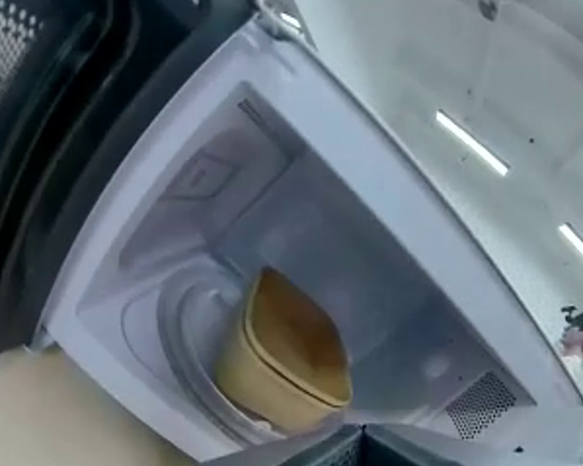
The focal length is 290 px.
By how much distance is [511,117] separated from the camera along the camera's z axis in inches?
115.21

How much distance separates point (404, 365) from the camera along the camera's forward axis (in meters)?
0.313

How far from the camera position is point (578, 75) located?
1664 millimetres

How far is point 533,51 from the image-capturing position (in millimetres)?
2043

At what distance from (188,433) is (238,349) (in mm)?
70

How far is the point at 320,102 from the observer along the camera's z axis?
0.140 m

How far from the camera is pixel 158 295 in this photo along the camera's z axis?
9.98 inches

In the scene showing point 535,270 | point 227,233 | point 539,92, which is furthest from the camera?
point 535,270

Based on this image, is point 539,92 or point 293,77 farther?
point 539,92

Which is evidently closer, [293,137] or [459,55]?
[293,137]

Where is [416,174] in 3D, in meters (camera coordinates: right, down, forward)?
(0.060, -0.030, 0.135)

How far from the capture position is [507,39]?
2209 mm

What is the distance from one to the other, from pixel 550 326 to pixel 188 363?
5.269 m

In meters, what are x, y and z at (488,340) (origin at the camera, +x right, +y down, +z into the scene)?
(0.115, 0.062, 0.140)

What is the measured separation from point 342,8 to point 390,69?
1.413 m

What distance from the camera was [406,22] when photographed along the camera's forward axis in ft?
10.596

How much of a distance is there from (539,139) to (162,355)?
413.8cm

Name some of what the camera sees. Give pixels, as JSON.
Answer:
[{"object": "container", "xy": [279, 357]}]
